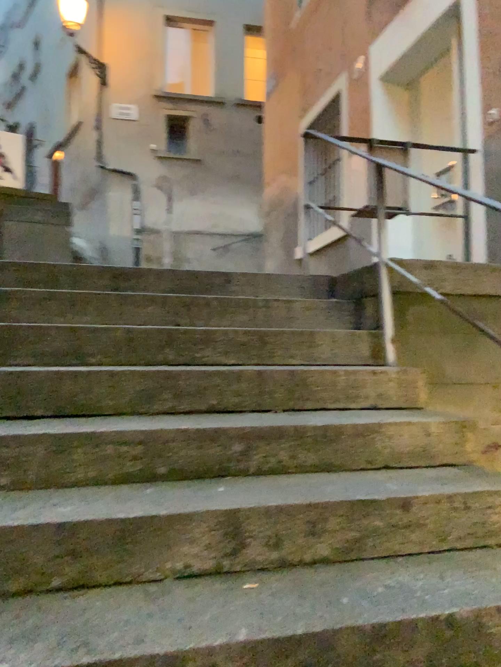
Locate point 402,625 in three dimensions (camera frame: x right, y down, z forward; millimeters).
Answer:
(332, 653, 1200)

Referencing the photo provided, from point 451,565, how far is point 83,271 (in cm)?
227

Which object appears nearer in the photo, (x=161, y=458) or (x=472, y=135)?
(x=161, y=458)

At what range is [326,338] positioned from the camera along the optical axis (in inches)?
104

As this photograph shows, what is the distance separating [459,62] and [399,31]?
882mm

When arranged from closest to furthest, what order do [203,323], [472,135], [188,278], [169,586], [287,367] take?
[169,586], [287,367], [203,323], [188,278], [472,135]

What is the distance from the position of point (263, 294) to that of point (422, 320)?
32.2 inches

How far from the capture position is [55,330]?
7.53ft

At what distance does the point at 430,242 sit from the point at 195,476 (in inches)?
134

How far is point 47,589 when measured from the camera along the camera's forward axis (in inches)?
50.4

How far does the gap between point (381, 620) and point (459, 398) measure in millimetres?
1630

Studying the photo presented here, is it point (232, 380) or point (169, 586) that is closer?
point (169, 586)

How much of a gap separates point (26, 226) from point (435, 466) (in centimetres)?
351

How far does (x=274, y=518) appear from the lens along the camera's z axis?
1451mm

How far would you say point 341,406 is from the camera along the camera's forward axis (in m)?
2.17

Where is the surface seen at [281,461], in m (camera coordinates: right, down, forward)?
(0.10, 0.44, 1.78)

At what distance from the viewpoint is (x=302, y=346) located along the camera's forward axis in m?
2.54

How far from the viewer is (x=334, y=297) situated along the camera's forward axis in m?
2.90

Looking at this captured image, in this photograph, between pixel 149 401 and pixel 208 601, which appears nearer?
pixel 208 601

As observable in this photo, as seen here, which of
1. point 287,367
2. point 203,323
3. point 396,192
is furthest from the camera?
point 396,192

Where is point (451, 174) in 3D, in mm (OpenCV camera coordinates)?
(1368, -1028, 3729)

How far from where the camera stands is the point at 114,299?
8.69 feet

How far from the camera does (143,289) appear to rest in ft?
9.18
